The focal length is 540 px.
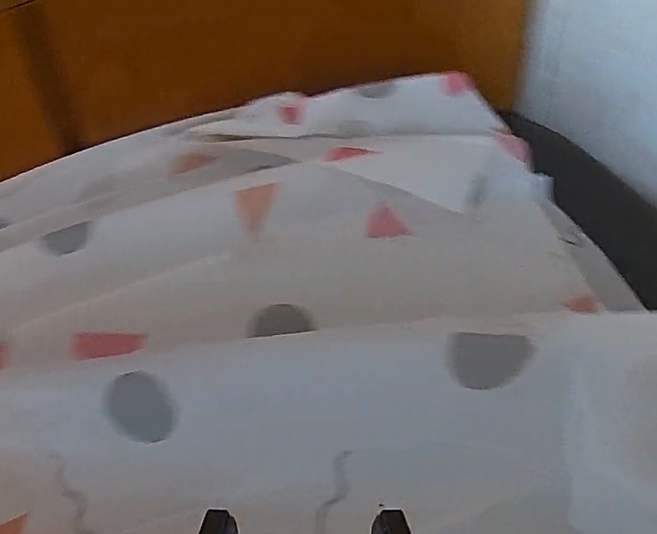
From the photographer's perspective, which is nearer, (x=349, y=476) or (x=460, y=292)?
(x=349, y=476)

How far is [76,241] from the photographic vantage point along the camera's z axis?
0.892 feet

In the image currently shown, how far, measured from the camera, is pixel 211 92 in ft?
1.25

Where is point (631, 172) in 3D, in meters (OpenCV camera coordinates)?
(0.242, -0.087, 0.387)

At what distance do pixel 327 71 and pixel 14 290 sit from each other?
0.27 m

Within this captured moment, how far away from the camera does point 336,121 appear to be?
1.092ft

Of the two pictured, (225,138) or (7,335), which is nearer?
(7,335)

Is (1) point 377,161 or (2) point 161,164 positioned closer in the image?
(1) point 377,161

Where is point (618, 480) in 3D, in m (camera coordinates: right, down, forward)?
(0.106, 0.071, 0.164)

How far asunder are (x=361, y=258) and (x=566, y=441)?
0.15 metres

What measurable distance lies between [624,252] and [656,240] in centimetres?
4.1

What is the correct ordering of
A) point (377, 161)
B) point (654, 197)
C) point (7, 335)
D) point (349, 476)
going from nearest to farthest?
point (349, 476), point (7, 335), point (377, 161), point (654, 197)

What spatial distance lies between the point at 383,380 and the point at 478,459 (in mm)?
48

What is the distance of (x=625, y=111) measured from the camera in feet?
1.23

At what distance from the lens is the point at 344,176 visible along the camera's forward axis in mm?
303

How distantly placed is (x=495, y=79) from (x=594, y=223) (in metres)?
0.20

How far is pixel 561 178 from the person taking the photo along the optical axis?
36.8 cm

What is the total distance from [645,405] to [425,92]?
0.693 feet

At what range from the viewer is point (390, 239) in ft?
0.97

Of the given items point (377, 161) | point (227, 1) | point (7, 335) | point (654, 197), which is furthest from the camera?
point (654, 197)

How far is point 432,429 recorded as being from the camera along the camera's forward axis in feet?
0.62

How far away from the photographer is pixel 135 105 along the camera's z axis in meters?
0.36

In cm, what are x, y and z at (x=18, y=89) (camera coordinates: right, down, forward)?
(-20.9, -13.5, 31.9)
